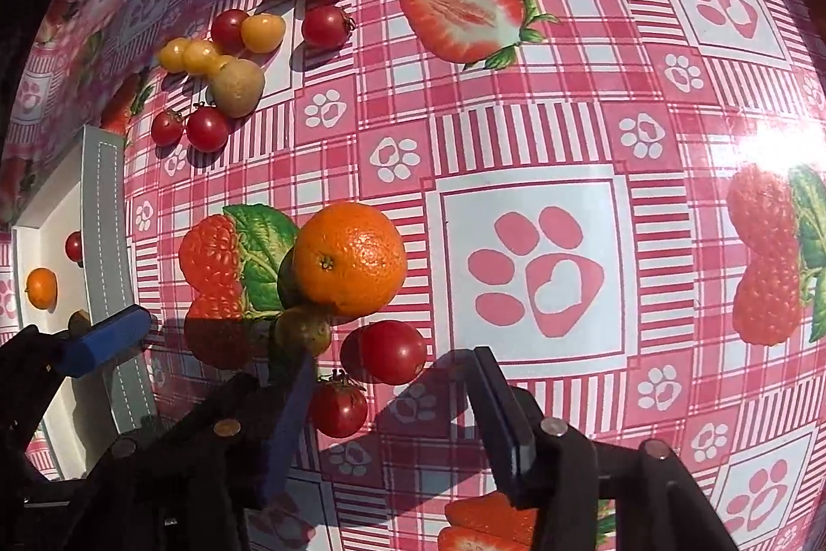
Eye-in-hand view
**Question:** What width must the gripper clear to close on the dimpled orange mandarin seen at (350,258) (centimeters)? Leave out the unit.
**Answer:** 3.8

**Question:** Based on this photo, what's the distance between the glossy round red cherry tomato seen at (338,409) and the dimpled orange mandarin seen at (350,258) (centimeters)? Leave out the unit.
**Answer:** 5.8

